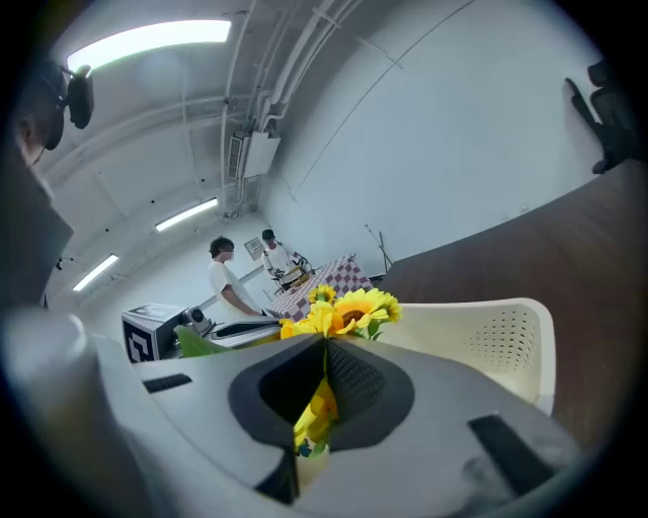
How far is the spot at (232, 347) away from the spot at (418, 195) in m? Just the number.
1.8

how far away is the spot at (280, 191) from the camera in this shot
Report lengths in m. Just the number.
2.9

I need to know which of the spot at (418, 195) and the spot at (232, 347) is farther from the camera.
spot at (418, 195)

